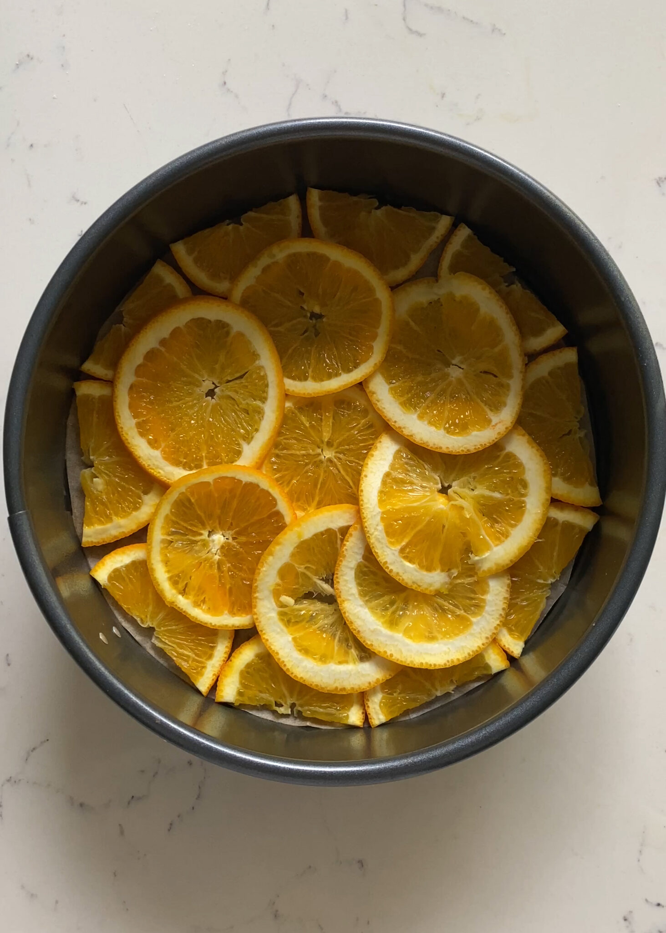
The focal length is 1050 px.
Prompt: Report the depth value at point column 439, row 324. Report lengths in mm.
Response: Close to 405 mm.

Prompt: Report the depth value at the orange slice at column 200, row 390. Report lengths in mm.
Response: Close to 408 mm.

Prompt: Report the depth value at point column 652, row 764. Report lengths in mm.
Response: Close to 418 mm.

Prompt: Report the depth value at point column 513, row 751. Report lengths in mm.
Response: Close to 418 mm.

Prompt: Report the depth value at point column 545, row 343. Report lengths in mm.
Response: Close to 404 mm.

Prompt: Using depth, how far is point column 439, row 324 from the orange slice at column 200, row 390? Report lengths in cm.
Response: ~9.6 cm

